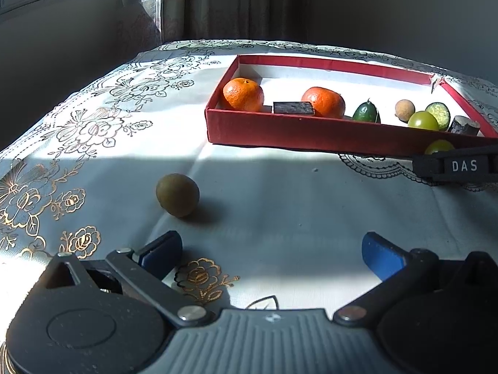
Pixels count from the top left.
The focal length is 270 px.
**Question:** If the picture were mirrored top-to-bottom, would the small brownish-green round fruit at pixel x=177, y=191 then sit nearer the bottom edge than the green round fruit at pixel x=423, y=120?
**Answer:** no

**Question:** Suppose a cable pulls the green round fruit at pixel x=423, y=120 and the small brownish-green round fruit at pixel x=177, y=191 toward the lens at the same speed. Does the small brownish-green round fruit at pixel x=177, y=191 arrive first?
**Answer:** yes

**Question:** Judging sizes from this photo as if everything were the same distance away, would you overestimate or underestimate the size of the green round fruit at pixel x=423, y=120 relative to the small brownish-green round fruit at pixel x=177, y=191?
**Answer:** underestimate

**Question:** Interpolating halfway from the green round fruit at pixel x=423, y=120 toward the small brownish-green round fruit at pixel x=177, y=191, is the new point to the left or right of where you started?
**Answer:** left

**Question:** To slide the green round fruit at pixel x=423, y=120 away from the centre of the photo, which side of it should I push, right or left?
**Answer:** left

